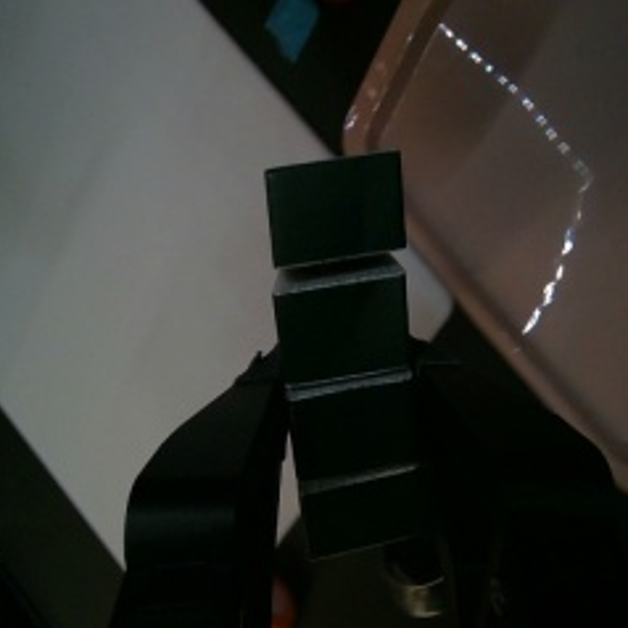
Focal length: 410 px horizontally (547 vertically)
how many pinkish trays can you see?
just one
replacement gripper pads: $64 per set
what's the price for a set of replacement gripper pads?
A set of replacement gripper pads costs $64.
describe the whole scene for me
A black gripper is holding a row of dark green, box-shaped pieces in a dim view. A pale flat surface is on the left and a shiny pinkish tray is on the right. A small blue piece sits on the dark area near the top.
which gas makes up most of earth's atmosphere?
nitrogen
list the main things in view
dark green blocks, black gripper fingers, pinkish tray, white surface, blue piece
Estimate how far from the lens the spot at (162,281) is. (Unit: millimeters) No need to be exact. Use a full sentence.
From where the picture was taken, the spot at (162,281) is about 290 mm away.
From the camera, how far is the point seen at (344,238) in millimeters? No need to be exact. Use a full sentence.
The distance from the camera to the point seen at (344,238) is 105 mm.
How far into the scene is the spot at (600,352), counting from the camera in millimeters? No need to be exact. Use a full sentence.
The spot at (600,352) lies at roughly 212 mm from the camera.
